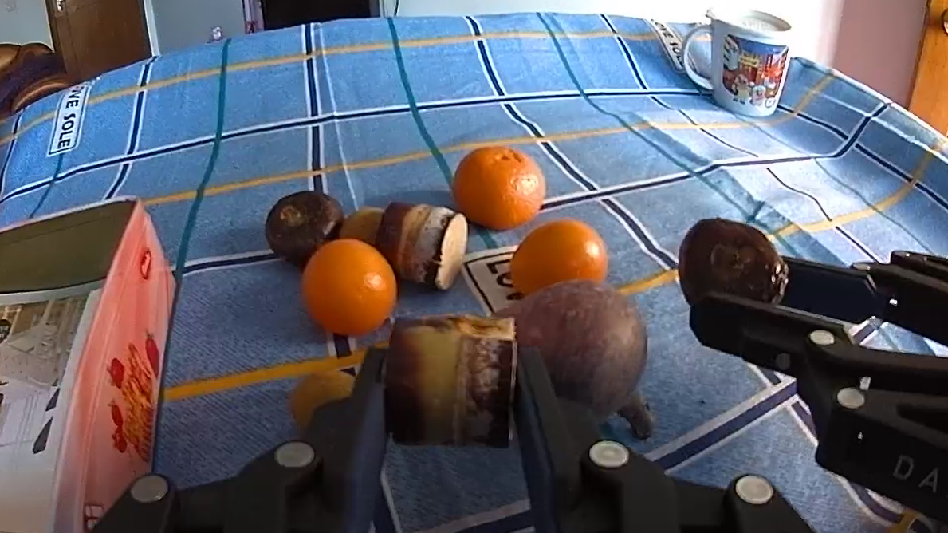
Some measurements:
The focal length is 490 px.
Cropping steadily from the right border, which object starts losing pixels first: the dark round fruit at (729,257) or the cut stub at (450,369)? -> The dark round fruit.
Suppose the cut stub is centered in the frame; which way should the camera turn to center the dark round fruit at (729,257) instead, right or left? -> Right.
